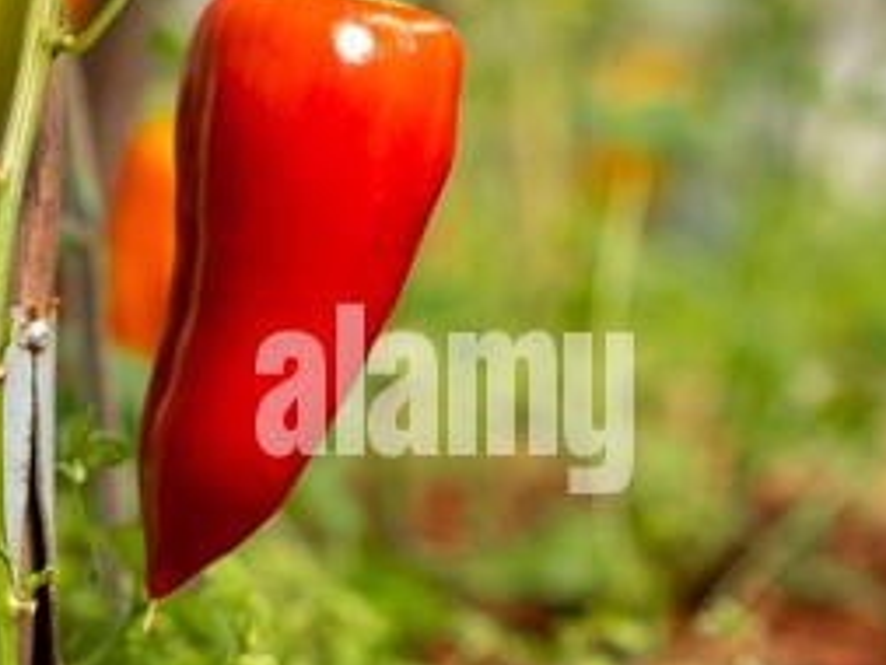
Prompt: does point (292, 12) sit closer to the lens than the blurred orange pepper at (141, 239) does
Response: yes

Prompt: Tell me the distance from the camera to the ripe red pepper at (281, 232).
Response: 60.8 centimetres

Prompt: Work out whether point (341, 33) or point (597, 330) is the more distant one.
Response: point (597, 330)

Prompt: In this picture, how far from the camera is point (33, 26)?
Response: 56.9 centimetres

Prompt: Estimate the real-world distance between point (33, 26) and the blurred orange pepper at (141, 239).
Response: 26.7 centimetres

